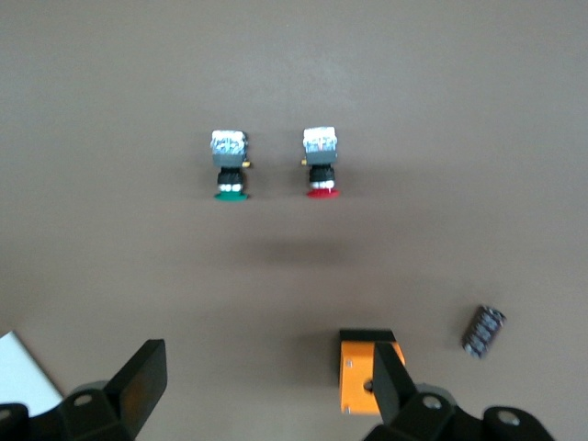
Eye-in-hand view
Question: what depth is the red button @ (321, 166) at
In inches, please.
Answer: 15.6 in

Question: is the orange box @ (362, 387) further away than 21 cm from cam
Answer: yes

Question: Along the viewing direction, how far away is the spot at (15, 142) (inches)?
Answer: 16.5 in

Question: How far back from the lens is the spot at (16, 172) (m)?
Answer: 0.430 m

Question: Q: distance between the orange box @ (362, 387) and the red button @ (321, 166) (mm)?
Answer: 266 mm

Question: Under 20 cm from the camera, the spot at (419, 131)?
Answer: no

